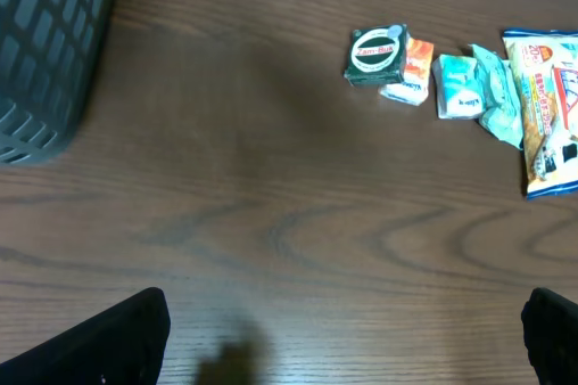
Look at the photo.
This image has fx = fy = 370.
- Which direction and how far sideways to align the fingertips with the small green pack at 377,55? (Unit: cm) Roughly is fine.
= right by 4
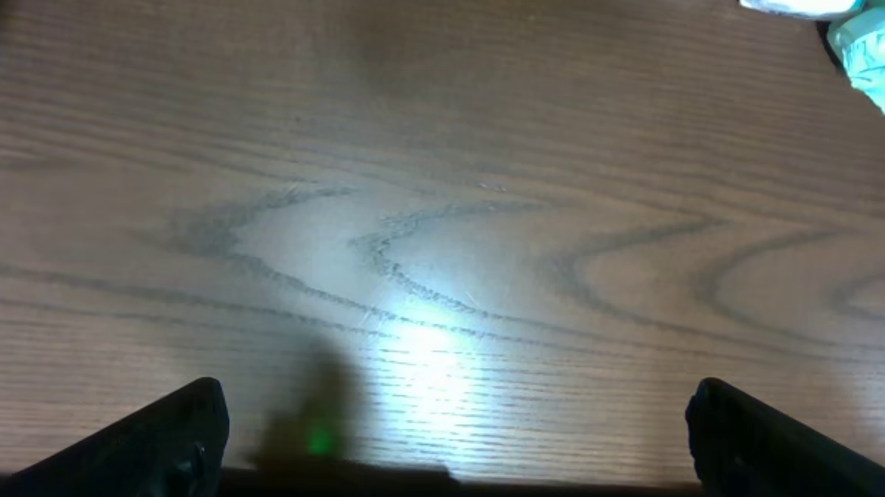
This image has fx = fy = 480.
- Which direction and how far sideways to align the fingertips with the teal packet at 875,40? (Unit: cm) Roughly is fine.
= right by 21
